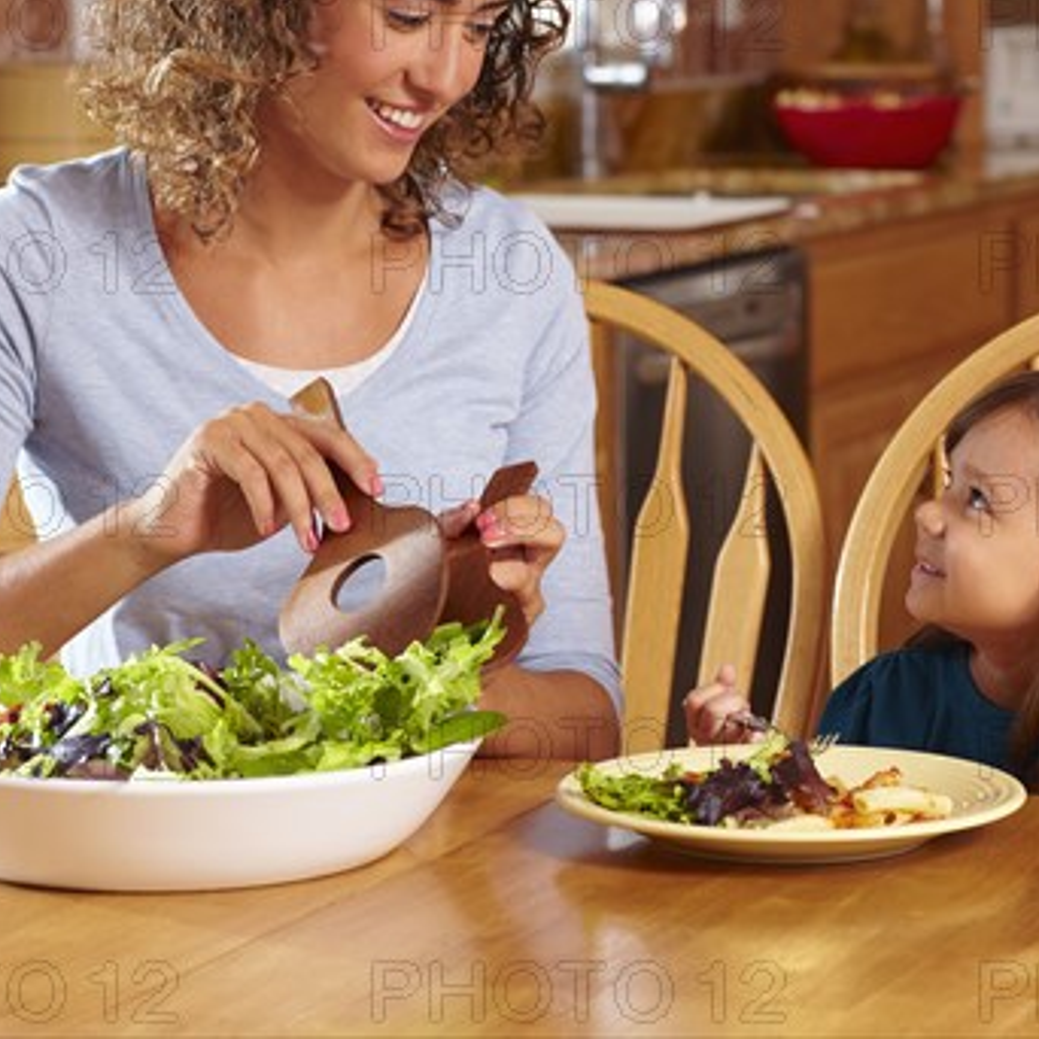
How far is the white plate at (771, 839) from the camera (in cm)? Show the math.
Edge pixels: (558, 804), (1026, 804)
Real span: about 28.2 cm
Apparent span = 1026 - 558 = 468 px
Focal length: about 4710 px
Distance = focal length * real span / apparent span = 4710 * 28.2 / 468 = 283.8 cm
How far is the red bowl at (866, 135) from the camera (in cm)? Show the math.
Edge pixels: (776, 124), (957, 124)
Real span: about 25.7 cm
Apparent span = 957 - 776 = 181 px
Distance = focal length * real span / apparent span = 4710 * 25.7 / 181 = 668.8 cm
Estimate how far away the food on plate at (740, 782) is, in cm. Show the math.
Edge pixels: (586, 798), (948, 801)
Real span: about 21.9 cm
Apparent span = sqrt((948 - 586)^2 + (801 - 798)^2) = 362 px
Distance = focal length * real span / apparent span = 4710 * 21.9 / 362 = 284.9 cm
